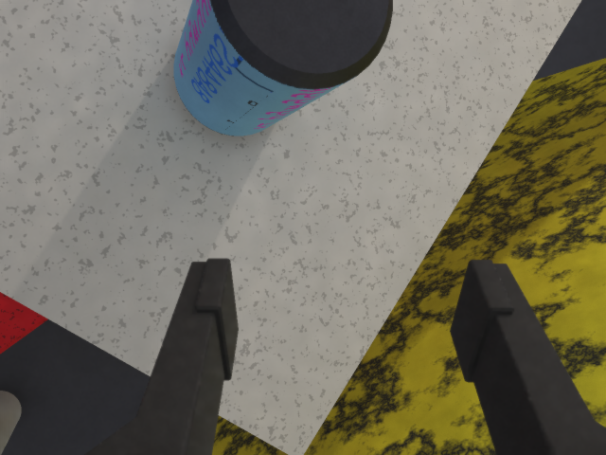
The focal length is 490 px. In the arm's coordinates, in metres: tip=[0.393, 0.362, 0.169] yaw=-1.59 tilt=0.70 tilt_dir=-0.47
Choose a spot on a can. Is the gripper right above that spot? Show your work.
Can: pixel (272, 56)
Going straight down, the gripper lands at: (222, 247)
Error right in the picture ≈ -0.007 m (measured parallel to the ground, though from here the point appears right of the landing spot)
Error up in the picture ≈ 0.070 m
Picture right, in the arm's axes = (cos(yaw), sin(yaw)) = (cos(-1.59), sin(-1.59)) = (-0.019, -1.000)
Picture up, in the arm's axes = (-sin(yaw), cos(yaw)) = (1.000, -0.019)
Move = error right · picture right + error up · picture up = -0.007 · (-0.019, -1.000) + 0.070 · (1.000, -0.019) = (0.070, 0.006) m
New position = tip + move = (0.393, 0.362) + (0.070, 0.006) = (0.463, 0.368) m
Length of the move = √(0.070² + 0.006²) = 0.070 m
Lined up (within 0.02 m)? 0.070 ≥ 0.02, so no
